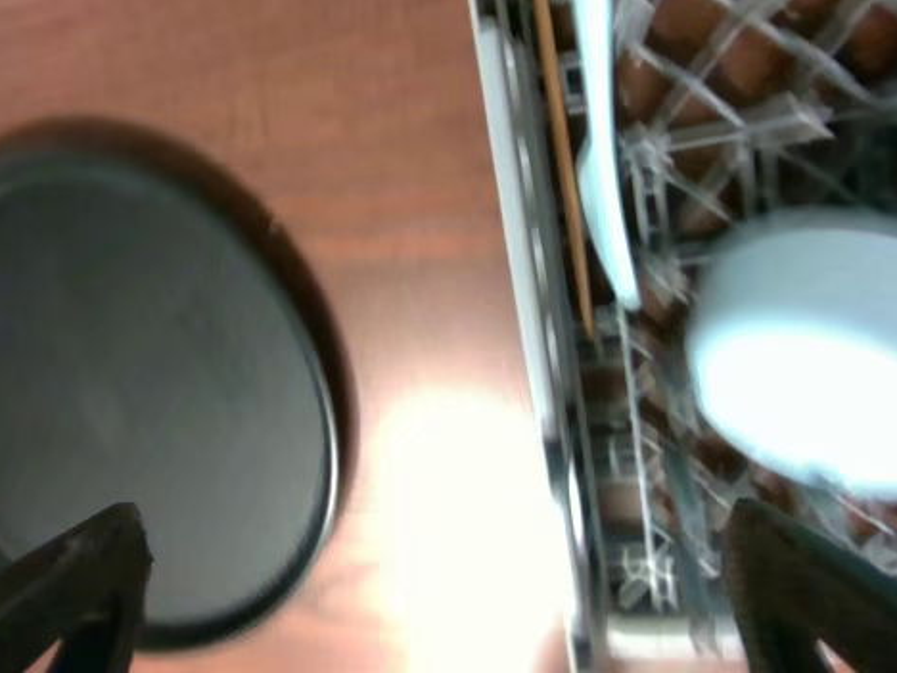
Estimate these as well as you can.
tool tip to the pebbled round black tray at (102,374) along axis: 0.298 m
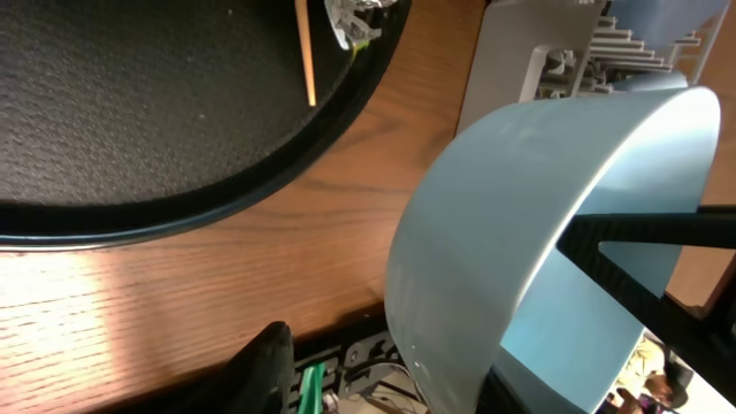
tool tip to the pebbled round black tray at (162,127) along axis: 0.130 m
